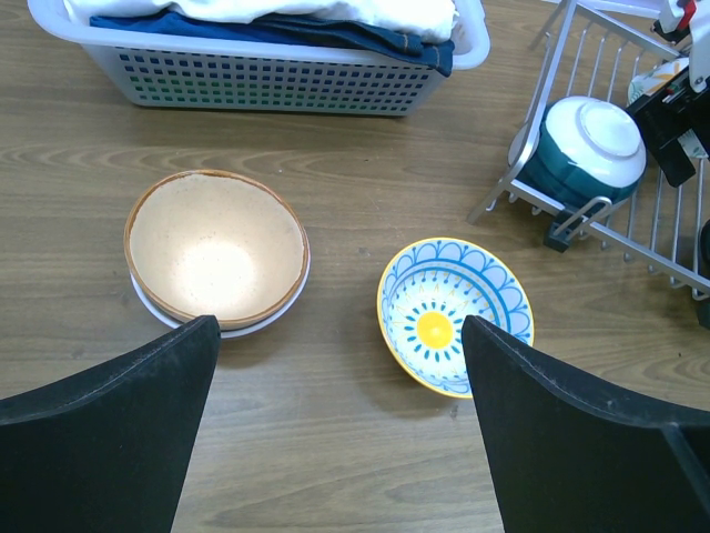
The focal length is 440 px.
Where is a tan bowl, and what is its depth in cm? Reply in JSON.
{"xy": [215, 247], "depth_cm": 32.3}
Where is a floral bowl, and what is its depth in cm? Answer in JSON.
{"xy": [442, 280], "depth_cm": 36.3}
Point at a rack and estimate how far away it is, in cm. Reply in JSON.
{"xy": [595, 54], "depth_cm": 57.4}
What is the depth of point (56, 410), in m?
0.072
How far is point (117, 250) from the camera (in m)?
0.339
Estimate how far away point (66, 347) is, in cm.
30.4
